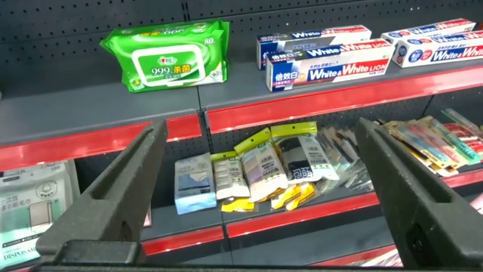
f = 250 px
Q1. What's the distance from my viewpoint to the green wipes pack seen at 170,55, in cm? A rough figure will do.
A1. 42

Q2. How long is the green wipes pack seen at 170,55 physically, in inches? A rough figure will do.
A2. 7

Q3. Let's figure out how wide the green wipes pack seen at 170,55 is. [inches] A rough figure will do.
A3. 4

